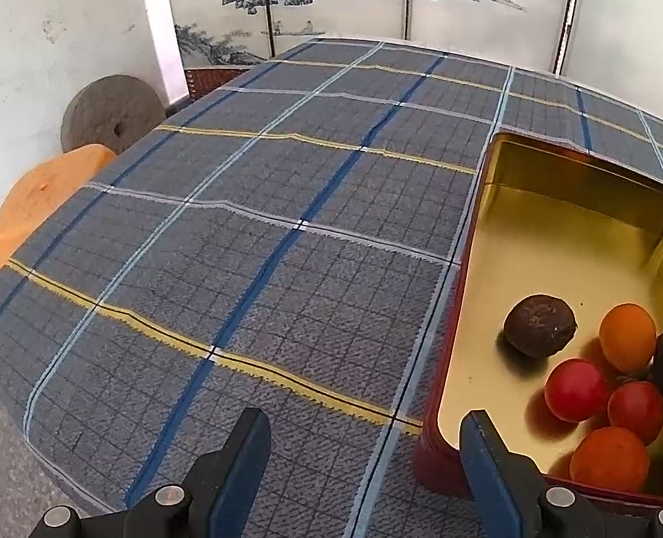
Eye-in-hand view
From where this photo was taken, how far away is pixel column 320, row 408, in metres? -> 0.184
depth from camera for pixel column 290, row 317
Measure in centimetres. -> 22.1
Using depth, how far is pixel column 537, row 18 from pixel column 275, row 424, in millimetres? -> 989
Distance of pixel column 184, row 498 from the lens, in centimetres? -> 6.9
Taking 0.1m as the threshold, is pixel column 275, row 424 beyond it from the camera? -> Yes.
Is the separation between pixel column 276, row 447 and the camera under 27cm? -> Yes.
